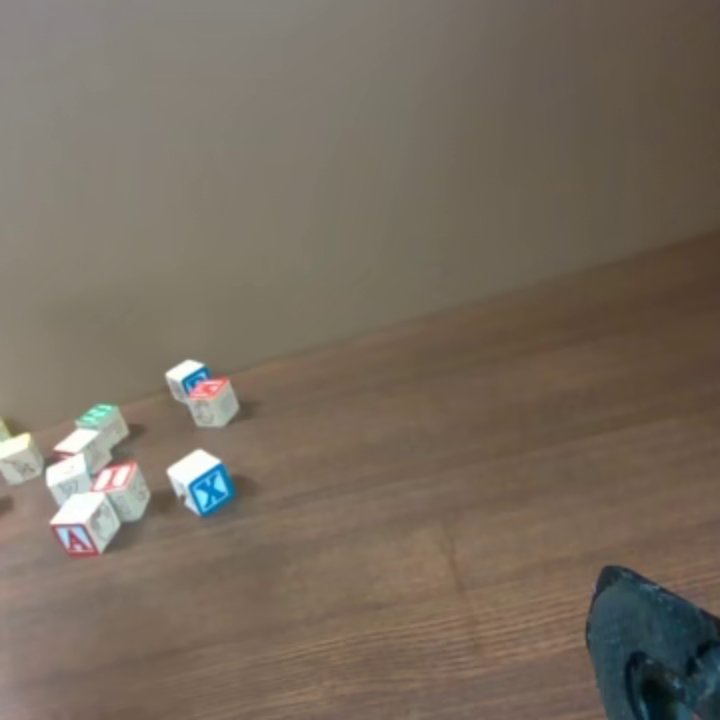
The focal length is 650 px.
Q: How far to the left or right of where the gripper is pointing is the pale cube at (x=85, y=523)? Roughly is fine.
A: 13 cm left
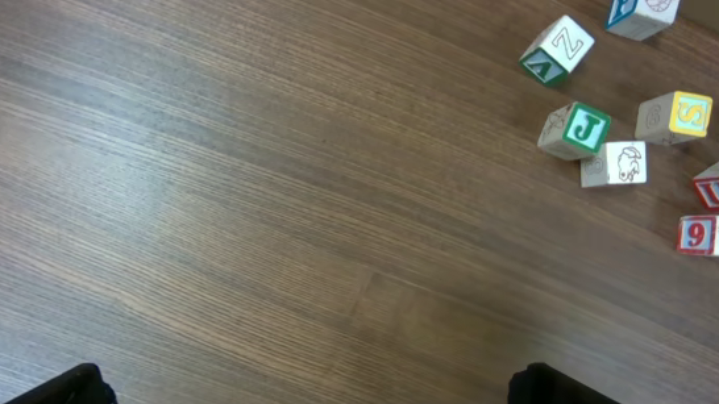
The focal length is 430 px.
Q: How far to the left or right of where the gripper is pointing is the pale cube at (x=556, y=51)? Roughly is fine.
A: 17 cm right
